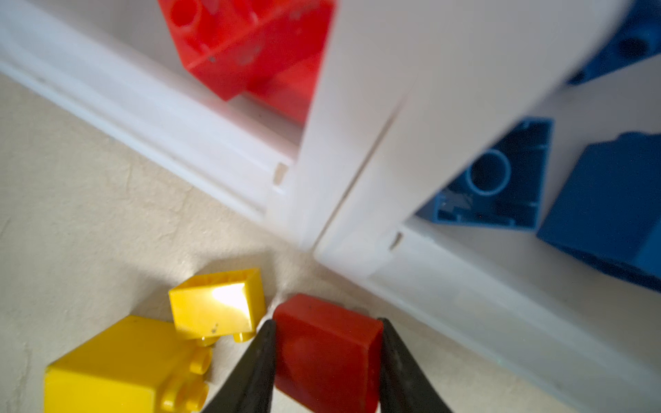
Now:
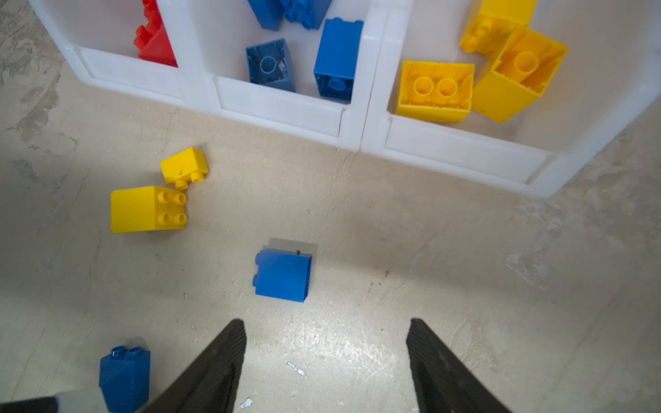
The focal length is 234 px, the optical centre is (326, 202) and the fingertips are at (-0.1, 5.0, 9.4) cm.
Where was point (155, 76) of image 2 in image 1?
[199, 139]
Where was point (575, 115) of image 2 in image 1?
out of view
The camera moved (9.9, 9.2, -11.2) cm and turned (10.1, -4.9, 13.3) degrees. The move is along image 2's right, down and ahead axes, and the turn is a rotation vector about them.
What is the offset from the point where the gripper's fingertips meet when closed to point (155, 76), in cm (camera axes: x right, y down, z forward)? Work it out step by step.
Same point in image 1: (199, 139)
Lens distortion: small
Without the rotation = (199, 139) rotated by (-10.1, 4.9, -13.3) degrees = (220, 209)
Disparity in y = 209 − 76 = 133 px
Pixels from centre = 209 − 202 = 7 px
Depth = (focal length × move down − pixels from centre × move ahead) ÷ disparity = (234 × 9.2 − 7 × (-11.2)) ÷ 133 = (2152.8 − (-78.4)) ÷ 133 = 2231.2 ÷ 133 = 16.8 cm
Right of the camera ≈ -12.3 cm
Down from the camera ≈ -8.5 cm
From the fingertips = (right, down, depth) − fingertips = (-12.3, -8.5, 16.8) − (-0.1, 5.0, 9.4) = (-12.2, -13.5, 7.4) cm
If I closed now, would that point be between the fingertips? no
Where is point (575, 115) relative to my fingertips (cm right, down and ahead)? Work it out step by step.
Same point in image 1: out of view, so can't triangulate
Depth ≈ 12.7 cm
Right of the camera ≈ 13.6 cm
Down from the camera ≈ -4.5 cm
From the fingertips = (right, down, depth) − fingertips = (13.6, -4.5, 12.7) − (-0.1, 5.0, 9.4) = (13.7, -9.5, 3.3) cm
If I closed now, would that point be between the fingertips? no
